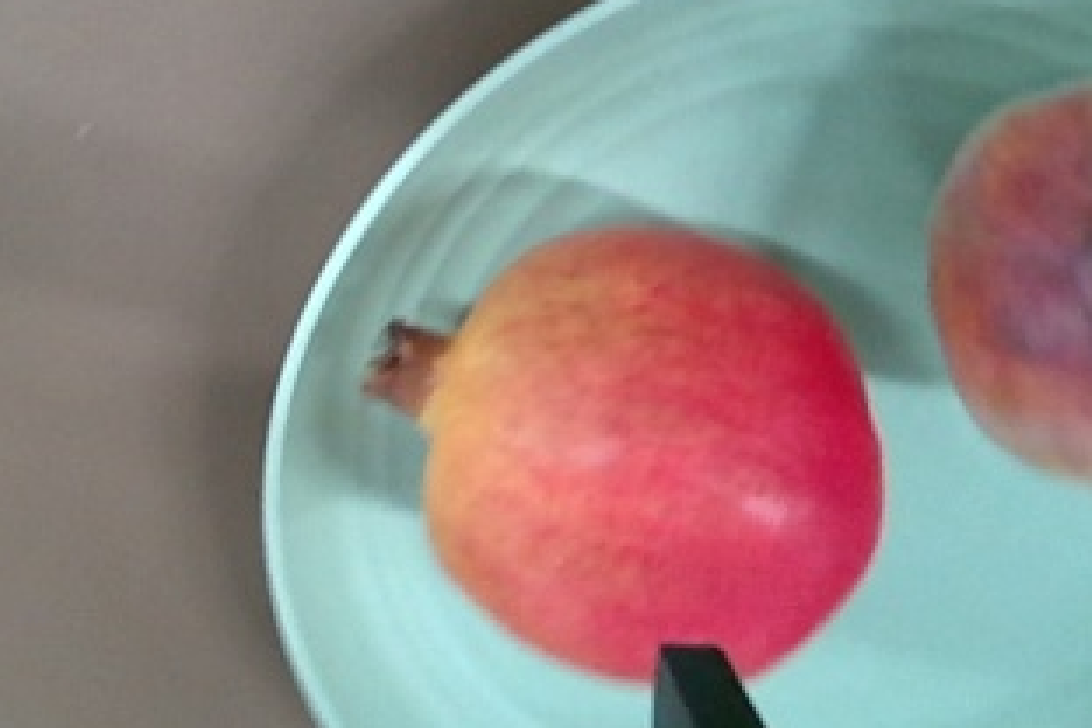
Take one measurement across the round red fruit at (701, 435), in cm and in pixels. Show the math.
Real size ≈ 7.5 cm
Edge pixels: (436, 548), (858, 369)
Apparent size = sqrt((858 - 436)^2 + (548 - 369)^2) = 458 px
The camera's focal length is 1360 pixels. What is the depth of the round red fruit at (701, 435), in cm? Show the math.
Distance from the camera = focal length * real size / apparent size = 1360 * 7.5 / 458 = 22.3 cm
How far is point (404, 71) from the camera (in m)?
0.262
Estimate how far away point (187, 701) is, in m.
0.308
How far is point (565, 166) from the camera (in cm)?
25.6
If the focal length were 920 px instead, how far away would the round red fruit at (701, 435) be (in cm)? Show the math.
Distance from the camera = focal length * real size / apparent size = 920 * 7.5 / 458 = 15.1 cm
